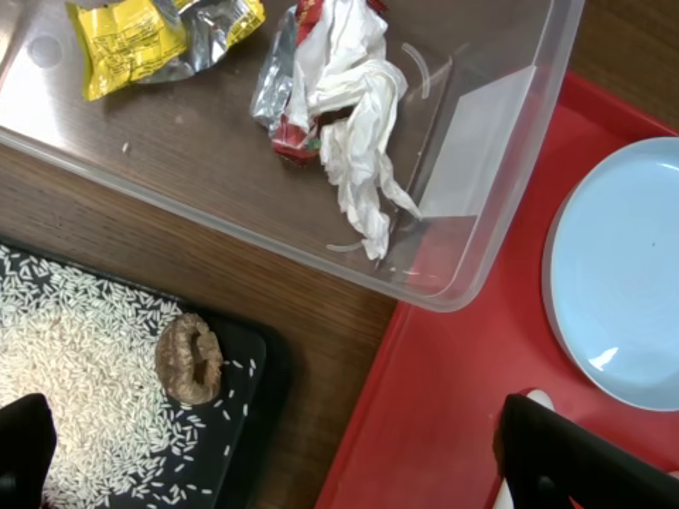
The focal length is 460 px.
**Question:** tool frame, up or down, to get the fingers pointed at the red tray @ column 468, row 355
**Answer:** down

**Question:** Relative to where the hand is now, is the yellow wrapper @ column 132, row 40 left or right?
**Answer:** left

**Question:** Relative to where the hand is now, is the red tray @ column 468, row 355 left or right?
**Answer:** right

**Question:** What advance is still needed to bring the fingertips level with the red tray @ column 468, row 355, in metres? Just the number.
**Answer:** 0.177

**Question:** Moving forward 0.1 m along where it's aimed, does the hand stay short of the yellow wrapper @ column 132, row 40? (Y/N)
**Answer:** Y

